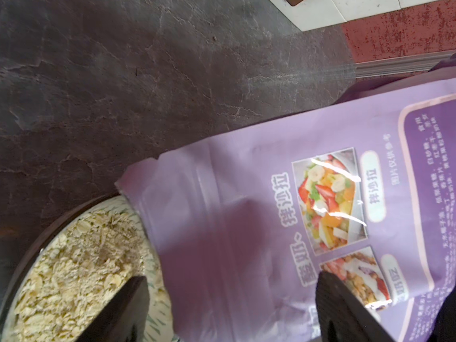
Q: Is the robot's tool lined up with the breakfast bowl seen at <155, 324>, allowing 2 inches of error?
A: no
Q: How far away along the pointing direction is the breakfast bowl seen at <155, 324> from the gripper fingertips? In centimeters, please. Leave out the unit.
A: 4.5
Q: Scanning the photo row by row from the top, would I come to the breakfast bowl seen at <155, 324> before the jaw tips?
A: no
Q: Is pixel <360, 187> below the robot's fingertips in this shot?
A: no
